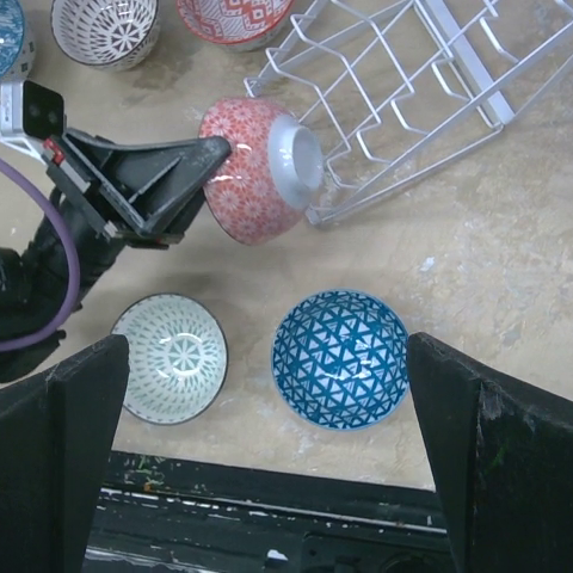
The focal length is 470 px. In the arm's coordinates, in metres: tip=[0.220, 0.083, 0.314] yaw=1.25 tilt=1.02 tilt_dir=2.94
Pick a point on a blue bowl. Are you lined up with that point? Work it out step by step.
Blue bowl: pixel (339, 346)
Spot straight below the gripper: (331, 344)
Error right in the picture ≈ 0.008 m
Error up in the picture ≈ -0.002 m
Picture right, in the arm's axes = (cos(yaw), sin(yaw)) = (cos(1.25), sin(1.25)) = (0.315, 0.949)
Picture up, in the arm's axes = (-sin(yaw), cos(yaw)) = (-0.949, 0.315)
Move = error right * picture right + error up * picture up = 0.008 * (0.315, 0.949) + (-0.002) * (-0.949, 0.315) = (0.004, 0.007) m
New position = tip + move = (0.220, 0.083) + (0.004, 0.007) = (0.224, 0.090) m
Distance to move = sqrt(0.004^2 + 0.007^2) = 0.008 m
Lined up (within 0.02 m)? 0.008 < 0.02, so yes
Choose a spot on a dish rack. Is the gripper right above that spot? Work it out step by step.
Dish rack: pixel (437, 90)
Spot straight below the gripper: (331, 344)
Error right in the picture ≈ 0.106 m
Error up in the picture ≈ 0.241 m
Picture right, in the arm's axes = (cos(yaw), sin(yaw)) = (cos(1.25), sin(1.25)) = (0.315, 0.949)
Picture up, in the arm's axes = (-sin(yaw), cos(yaw)) = (-0.949, 0.315)
Move = error right * picture right + error up * picture up = 0.106 * (0.315, 0.949) + 0.241 * (-0.949, 0.315) = (-0.195, 0.177) m
New position = tip + move = (0.220, 0.083) + (-0.195, 0.177) = (0.025, 0.260) m
Distance to move = sqrt((-0.195)^2 + 0.177^2) = 0.263 m
Lined up (within 0.02 m)? 0.263 >= 0.02, so no
